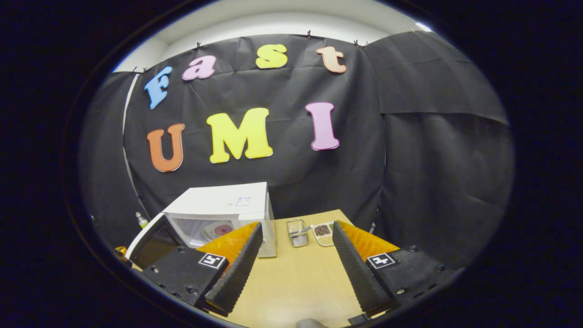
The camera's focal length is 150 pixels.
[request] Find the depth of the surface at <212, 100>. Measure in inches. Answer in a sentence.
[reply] It's about 25.4 inches away.
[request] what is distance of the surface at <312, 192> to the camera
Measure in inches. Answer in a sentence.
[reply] It's 34.5 inches away.
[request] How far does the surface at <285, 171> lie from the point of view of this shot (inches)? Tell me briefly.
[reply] Looks like 32.2 inches.
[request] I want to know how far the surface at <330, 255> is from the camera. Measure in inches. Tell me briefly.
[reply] 17.5 inches.
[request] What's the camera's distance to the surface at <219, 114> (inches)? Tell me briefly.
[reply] 27.0 inches from the camera.
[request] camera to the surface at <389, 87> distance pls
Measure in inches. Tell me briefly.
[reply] Estimated at 24.5 inches.
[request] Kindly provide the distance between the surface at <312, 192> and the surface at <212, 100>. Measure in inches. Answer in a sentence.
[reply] I'd say 34.1 inches.
